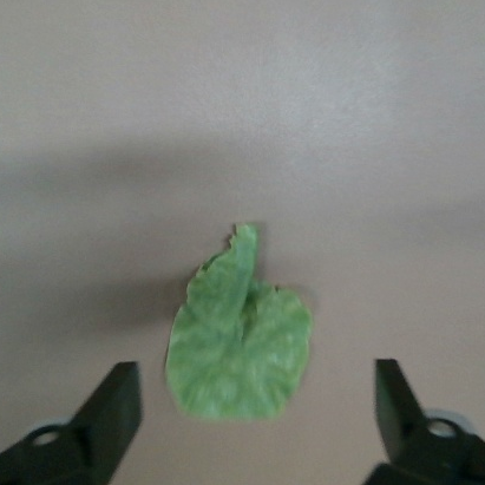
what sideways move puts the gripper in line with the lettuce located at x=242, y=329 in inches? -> Roughly 0.8 inches to the left for the lettuce located at x=242, y=329.
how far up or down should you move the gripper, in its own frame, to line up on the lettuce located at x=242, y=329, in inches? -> The TCP, moving up or down in the gripper's own frame to center on the lettuce located at x=242, y=329, needs to go 2.0 inches down.
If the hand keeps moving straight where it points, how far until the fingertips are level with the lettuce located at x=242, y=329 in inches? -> Roughly 6.6 inches.
